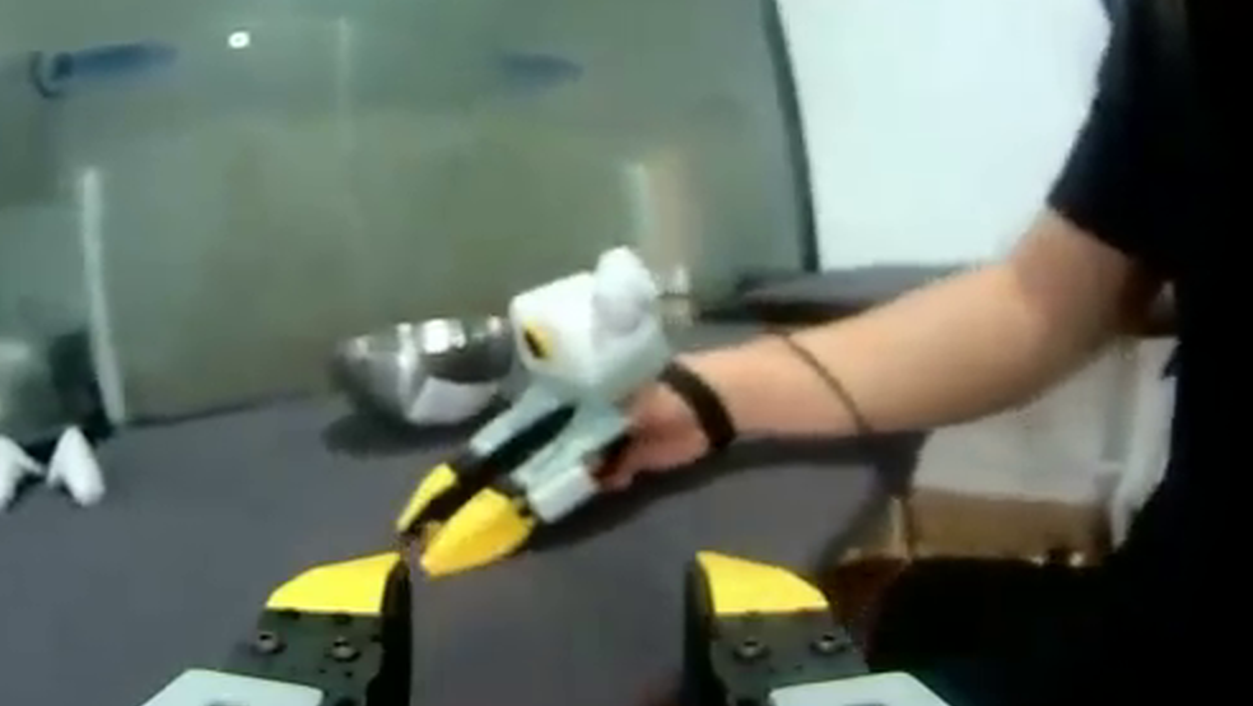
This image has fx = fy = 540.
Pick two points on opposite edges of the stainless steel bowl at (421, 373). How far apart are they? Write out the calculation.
Real size ≈ 16.3 cm
Opposite edges: (335, 376), (510, 369)
Size in the image = √((510 - 335)² + (376 - 369)²) = 175 px
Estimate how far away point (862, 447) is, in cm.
33.8
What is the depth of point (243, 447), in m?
0.489
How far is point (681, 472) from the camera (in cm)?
35.5
